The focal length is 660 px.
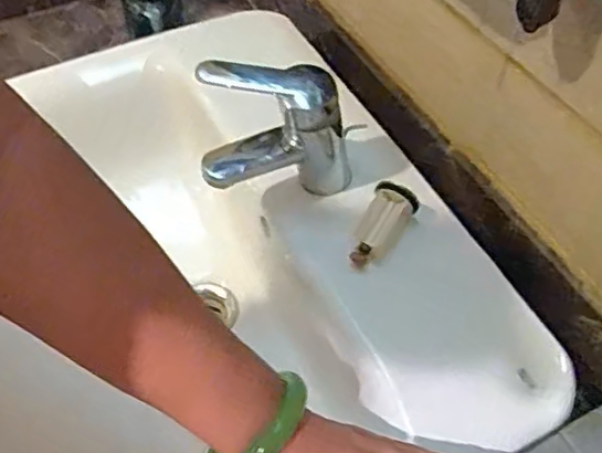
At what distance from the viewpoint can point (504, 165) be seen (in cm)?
57.5

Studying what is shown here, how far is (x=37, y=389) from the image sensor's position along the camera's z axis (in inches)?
20.52

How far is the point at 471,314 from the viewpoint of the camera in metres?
0.501

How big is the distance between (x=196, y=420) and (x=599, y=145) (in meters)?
0.329

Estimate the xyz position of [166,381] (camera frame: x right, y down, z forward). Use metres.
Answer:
(-0.071, 0.082, 0.348)

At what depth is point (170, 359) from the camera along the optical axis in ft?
1.141

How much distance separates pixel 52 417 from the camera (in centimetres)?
51.4

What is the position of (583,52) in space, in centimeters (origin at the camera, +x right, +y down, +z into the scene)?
(18.9, -11.6, 44.7)

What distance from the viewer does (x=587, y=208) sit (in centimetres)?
49.9

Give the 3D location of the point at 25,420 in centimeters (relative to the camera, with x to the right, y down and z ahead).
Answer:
(-21.4, 15.1, 51.0)

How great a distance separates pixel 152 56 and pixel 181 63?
35mm

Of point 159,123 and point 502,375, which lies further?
point 159,123

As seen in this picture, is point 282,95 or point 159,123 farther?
point 159,123

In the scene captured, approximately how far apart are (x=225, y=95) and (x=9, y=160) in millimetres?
396

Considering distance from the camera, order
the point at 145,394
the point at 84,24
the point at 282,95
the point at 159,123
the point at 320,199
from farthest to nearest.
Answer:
the point at 84,24 → the point at 159,123 → the point at 320,199 → the point at 282,95 → the point at 145,394

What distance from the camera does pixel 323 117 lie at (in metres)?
0.501

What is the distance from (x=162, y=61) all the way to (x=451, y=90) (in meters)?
0.301

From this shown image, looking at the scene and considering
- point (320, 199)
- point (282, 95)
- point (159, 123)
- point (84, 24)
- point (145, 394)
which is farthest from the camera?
point (84, 24)

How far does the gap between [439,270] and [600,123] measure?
0.158 m

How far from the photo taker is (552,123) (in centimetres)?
50.3

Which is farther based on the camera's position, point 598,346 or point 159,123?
point 159,123

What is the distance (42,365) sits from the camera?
527mm

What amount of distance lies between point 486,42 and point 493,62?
0.017 m
